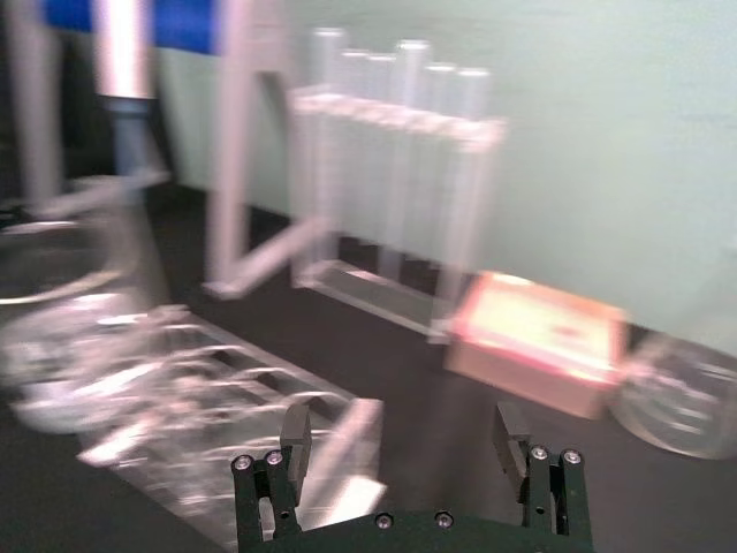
Prompt: the depth at the surface at (283, 72)?
Response: 39.6 cm.

Prompt: Would you say the surface at (506, 251) is behind the surface at (337, 380), depth-wise, from the camera's view?
Response: Yes.

Prompt: Which is farther out, the surface at (454, 381) or the surface at (717, 112)?
Response: The surface at (717, 112).

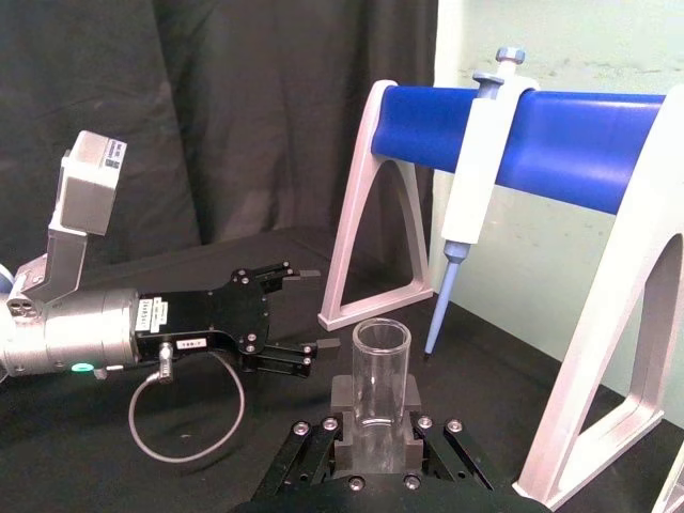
Prompt: the depth at the surface at (461, 51)?
Response: 77.7 cm.

Prompt: Would you say the surface at (636, 118) is behind the surface at (479, 324), depth-wise, from the camera's view?
Response: No.

Prompt: Which is farther out, the surface at (61, 382) or the surface at (583, 73)?
Response: The surface at (583, 73).

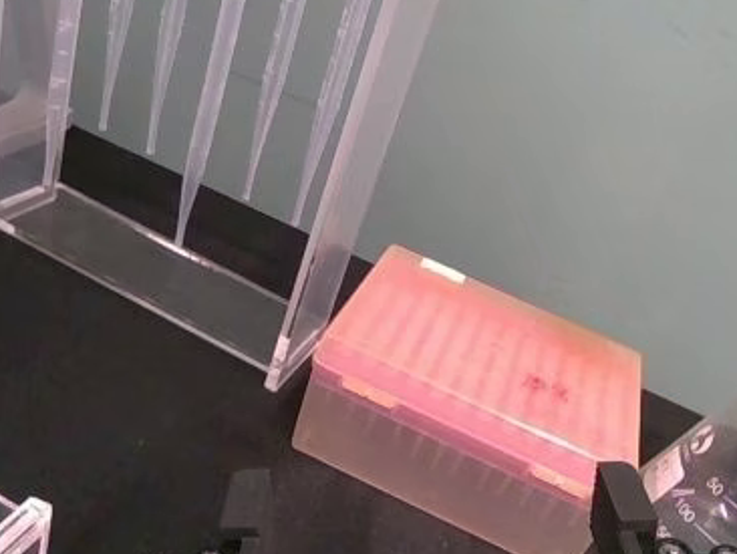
Prompt: the depth at the surface at (174, 506)?
Response: 26.1 cm.

Prompt: Would you say the surface at (687, 299) is behind the surface at (170, 498), depth-wise, from the camera's view?
Response: Yes.

Prompt: Which is farther out, the surface at (387, 67) or the surface at (613, 178)?
Response: The surface at (613, 178).

